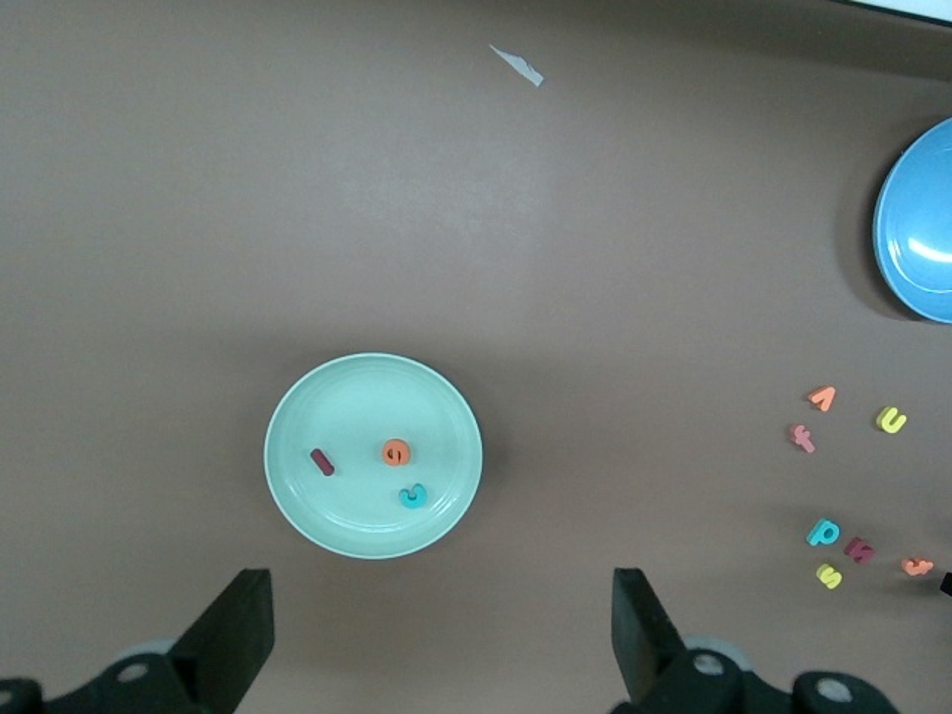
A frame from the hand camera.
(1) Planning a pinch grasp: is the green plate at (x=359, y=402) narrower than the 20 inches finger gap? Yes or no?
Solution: yes
